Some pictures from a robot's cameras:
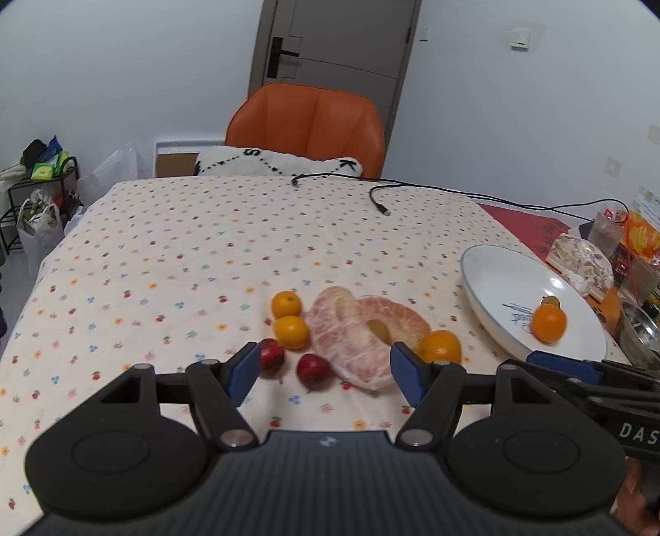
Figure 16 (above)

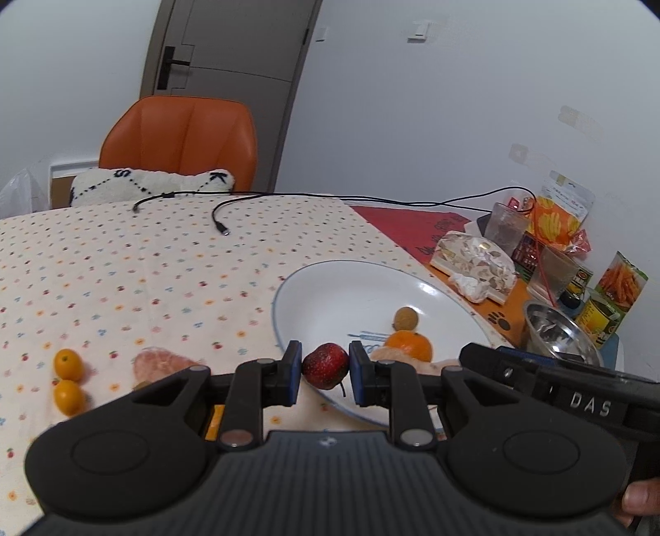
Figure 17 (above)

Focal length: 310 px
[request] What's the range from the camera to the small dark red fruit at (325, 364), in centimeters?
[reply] About 13.7 cm.
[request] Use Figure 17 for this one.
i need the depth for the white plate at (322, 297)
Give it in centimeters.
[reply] About 30.0 cm.
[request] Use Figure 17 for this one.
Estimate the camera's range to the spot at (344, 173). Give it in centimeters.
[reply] About 134.2 cm.
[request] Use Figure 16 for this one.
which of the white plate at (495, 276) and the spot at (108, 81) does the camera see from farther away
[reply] The spot at (108, 81).
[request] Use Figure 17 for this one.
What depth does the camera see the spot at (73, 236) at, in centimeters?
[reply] About 29.7 cm.
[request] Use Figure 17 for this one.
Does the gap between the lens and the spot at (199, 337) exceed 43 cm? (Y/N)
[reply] N.
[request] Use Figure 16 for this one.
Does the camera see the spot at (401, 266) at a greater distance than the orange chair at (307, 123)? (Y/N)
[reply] N.
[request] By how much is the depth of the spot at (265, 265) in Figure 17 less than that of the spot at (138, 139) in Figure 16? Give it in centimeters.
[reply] 97.0 cm.
